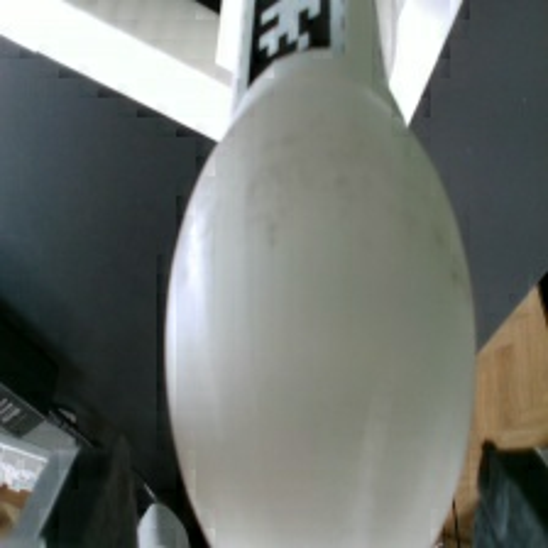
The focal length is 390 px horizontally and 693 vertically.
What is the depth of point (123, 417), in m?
0.411
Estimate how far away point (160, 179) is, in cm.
25.2
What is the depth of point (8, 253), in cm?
29.5
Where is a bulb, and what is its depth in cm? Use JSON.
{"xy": [321, 329], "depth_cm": 5.3}
